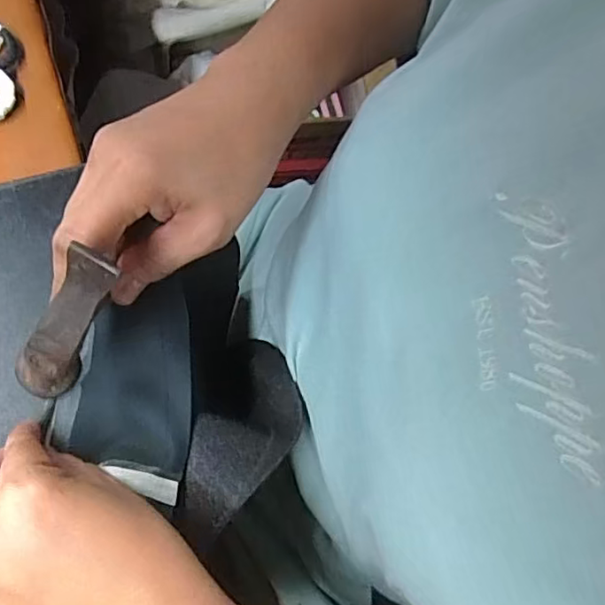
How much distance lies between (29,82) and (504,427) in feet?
1.129

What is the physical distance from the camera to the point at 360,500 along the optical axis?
0.298 m

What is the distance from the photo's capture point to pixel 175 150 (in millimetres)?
242

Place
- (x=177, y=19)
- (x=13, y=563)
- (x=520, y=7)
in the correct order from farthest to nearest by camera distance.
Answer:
(x=177, y=19) → (x=520, y=7) → (x=13, y=563)

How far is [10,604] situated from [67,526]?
0.039 metres

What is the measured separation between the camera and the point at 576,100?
0.230 meters

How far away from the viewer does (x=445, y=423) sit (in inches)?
10.10

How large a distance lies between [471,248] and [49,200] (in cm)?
23.2

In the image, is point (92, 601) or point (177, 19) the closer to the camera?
point (92, 601)

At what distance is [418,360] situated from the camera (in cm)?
27.1

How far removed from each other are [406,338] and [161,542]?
0.138 meters

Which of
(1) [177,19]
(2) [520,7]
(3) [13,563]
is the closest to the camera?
(3) [13,563]

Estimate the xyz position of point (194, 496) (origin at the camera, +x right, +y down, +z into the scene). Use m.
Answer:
(-0.058, 0.100, 0.288)

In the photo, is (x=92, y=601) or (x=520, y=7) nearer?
(x=92, y=601)

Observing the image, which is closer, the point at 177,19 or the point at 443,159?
the point at 443,159

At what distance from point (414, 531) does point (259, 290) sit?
0.203m

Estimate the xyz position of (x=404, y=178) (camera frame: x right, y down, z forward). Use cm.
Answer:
(3.9, -5.4, 27.2)

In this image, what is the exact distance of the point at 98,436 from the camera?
0.978ft

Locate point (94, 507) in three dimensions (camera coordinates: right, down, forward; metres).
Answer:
(-0.086, 0.084, 0.220)

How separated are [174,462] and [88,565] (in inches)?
3.27

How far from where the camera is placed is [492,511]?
0.797 feet

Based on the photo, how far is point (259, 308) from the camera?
1.374 feet

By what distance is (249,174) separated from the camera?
264mm
